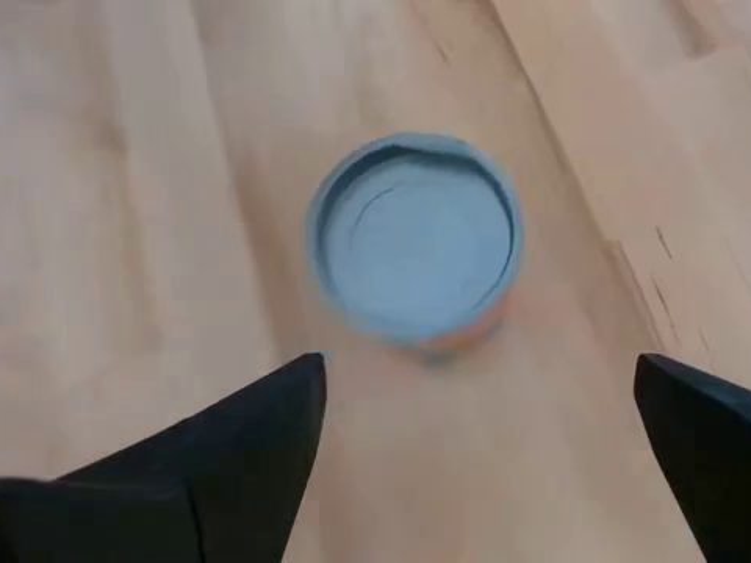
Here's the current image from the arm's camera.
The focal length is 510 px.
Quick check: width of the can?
The breadth of the can is about 0.060 meters.
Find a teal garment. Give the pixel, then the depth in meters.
No teal garment in view, so I can't say.
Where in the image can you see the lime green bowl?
I can't spot any lime green bowl.
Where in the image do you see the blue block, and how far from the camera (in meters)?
There isn't a blue block in this view.
